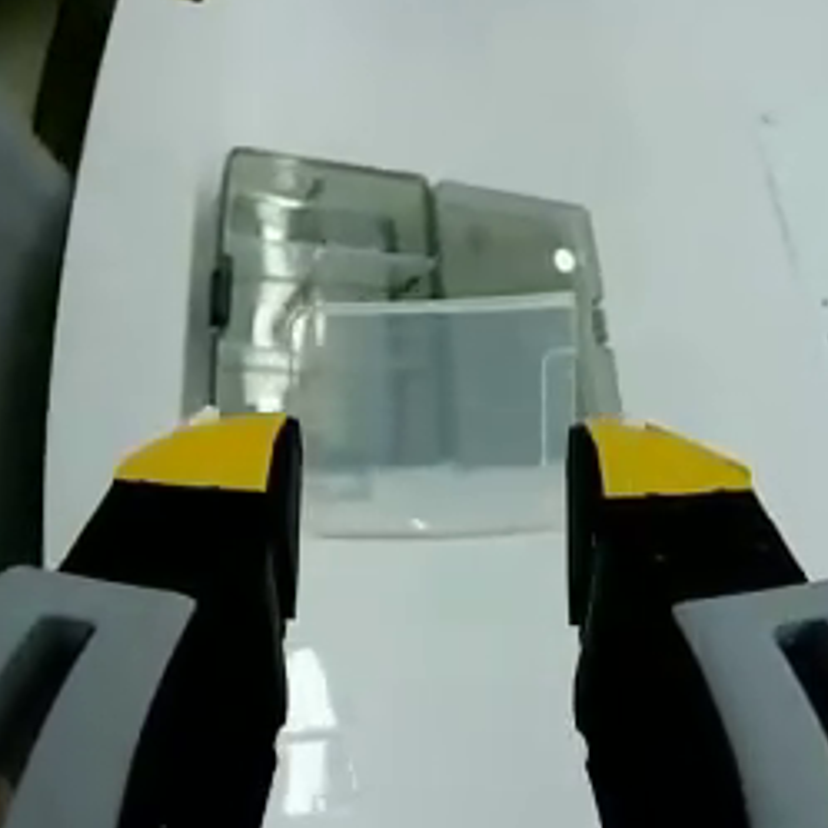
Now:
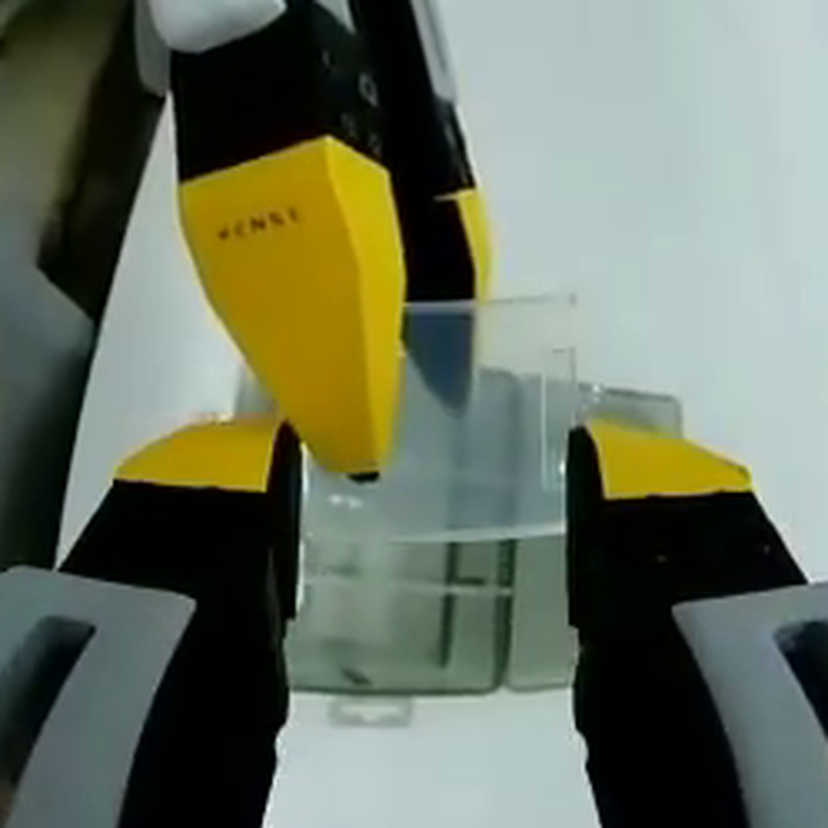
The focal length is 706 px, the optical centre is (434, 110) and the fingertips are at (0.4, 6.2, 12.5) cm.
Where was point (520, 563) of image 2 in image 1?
[454, 331]
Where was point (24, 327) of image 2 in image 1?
[12, 167]
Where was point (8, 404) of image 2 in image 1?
out of view
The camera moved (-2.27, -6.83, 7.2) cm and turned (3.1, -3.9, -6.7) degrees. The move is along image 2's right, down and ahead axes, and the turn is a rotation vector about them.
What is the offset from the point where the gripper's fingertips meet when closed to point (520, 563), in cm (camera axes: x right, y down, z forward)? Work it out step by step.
In image 1: (454, 331)
Lens distortion: too large to triangulate
Estimated depth ≈ 28.3 cm
Right of the camera ≈ 4.1 cm
Down from the camera ≈ 21.5 cm
From the fingertips = (right, down, depth) − fingertips = (4.1, 21.5, 28.3) − (0.4, 6.2, 12.5) = (3.7, 15.3, 15.8) cm
Between the fingers? no
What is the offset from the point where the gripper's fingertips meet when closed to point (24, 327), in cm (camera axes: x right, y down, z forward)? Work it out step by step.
In image 1: (12, 167)
Lens distortion: too large to triangulate
Estimated depth ≈ 24.5 cm
Right of the camera ≈ -16.8 cm
Down from the camera ≈ 8.9 cm
From the fingertips = (right, down, depth) − fingertips = (-16.8, 8.9, 24.5) − (0.4, 6.2, 12.5) = (-17.2, 2.7, 12.0) cm
Between the fingers? no
